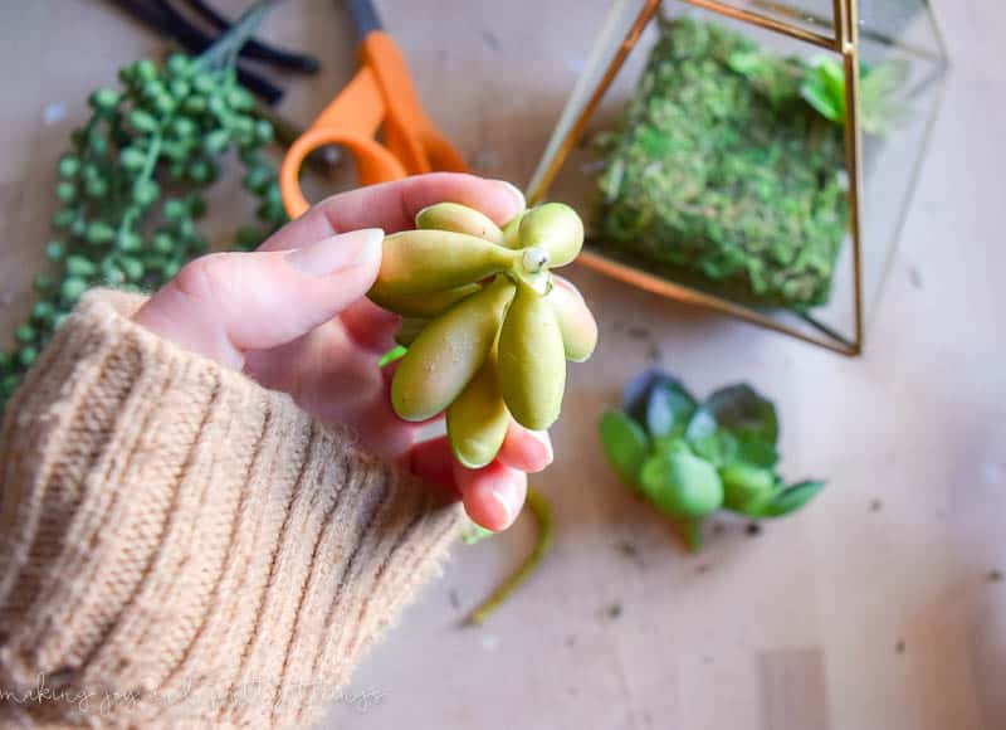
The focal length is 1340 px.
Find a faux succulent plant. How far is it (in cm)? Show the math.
Position in the image: (699, 451)
Endpoints: (604, 415), (812, 496)
Size in the image = √((812 - 604)² + (496 - 415)²) = 223 px
True size ≈ 7.3 cm
Distance = focal length × true size / size in the image = 1340 × 7.3 / 223 = 43.9 cm
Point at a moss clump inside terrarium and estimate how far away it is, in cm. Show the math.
Position in the image: (727, 171)
Endpoints: (662, 20), (790, 307)
Size in the image = √((790 - 662)² + (307 - 20)²) = 314 px
True size ≈ 10.3 cm
Distance = focal length × true size / size in the image = 1340 × 10.3 / 314 = 44.0 cm
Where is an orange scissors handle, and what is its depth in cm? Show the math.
Position in the image: (362, 123)
Endpoints: (282, 194), (415, 93)
Size in the image = √((415 - 282)² + (194 - 93)²) = 167 px
True size ≈ 5.6 cm
Distance = focal length × true size / size in the image = 1340 × 5.6 / 167 = 44.9 cm
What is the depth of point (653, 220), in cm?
43.3
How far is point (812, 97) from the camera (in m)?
0.436
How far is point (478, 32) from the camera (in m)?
0.492
